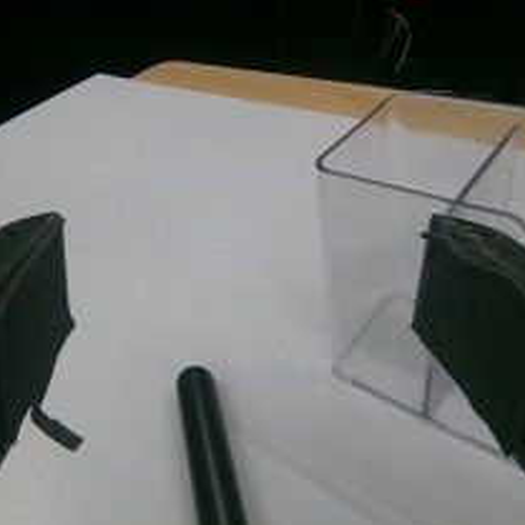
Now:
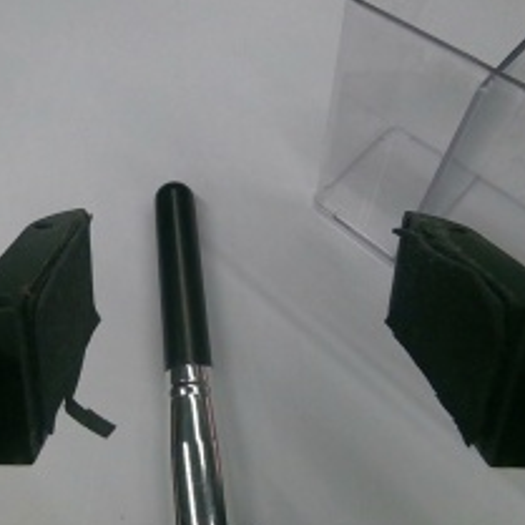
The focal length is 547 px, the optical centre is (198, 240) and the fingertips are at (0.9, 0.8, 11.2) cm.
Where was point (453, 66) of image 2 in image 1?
[419, 206]
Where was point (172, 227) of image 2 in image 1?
[194, 407]
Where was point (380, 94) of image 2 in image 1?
[371, 266]
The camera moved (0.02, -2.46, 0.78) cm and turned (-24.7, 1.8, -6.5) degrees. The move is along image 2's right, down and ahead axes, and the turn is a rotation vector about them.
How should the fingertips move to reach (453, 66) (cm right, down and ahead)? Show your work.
Same point in image 1: (419, 206)
Lens distortion: small
With the camera's turn undone = (419, 206) rotated by (24.7, -1.8, 6.5) degrees = (441, -22)
Disparity in y = -22 - 66 = -88 px
Pixels from centre = -22 - 240 = -262 px
Depth = (focal length × move down - pixels from centre × move ahead) / disparity = (547 × (-2.46) - (-262) × 0.78) / (-88) = (-1345.62 - (-204.36)) / (-88) = -1141.26 / (-88) = 13.0 cm
Right of the camera = (x - centre x) × depth / focal length = (453 - 198) × 13.0 / 547 = 6.1 cm
Down from the camera = (y - centre y) × depth / focal length = (66 - 240) × 13.0 / 547 = -4.1 cm
Offset = (right, down, depth) - fingertips = (6.1, -4.1, 13.0) - (0.9, 0.8, 11.2) = (5.2, -4.9, 1.8) cm
Between the fingers? no
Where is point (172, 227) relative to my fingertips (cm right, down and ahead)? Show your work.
Same point in image 1: (194, 407)
Lens distortion: small
With the camera's turn undone = (194, 407) rotated by (24.7, -1.8, 6.5) degrees = (172, 164)
Disparity in y = 164 - 227 = -63 px
Pixels from centre = 164 - 240 = -76 px
Depth = (focal length × move down - pixels from centre × move ahead) / disparity = (547 × (-2.46) - (-76) × 0.78) / (-63) = (-1345.62 - (-59.28)) / (-63) = -1286.34 / (-63) = 20.4 cm
Right of the camera = (x - centre x) × depth / focal length = (172 - 198) × 20.4 / 547 = -1.0 cm
Down from the camera = (y - centre y) × depth / focal length = (227 - 240) × 20.4 / 547 = -0.5 cm
Offset = (right, down, depth) - fingertips = (-1.0, -0.5, 20.4) - (0.9, 0.8, 11.2) = (-1.9, -1.3, 9.2) cm
Between the fingers? no
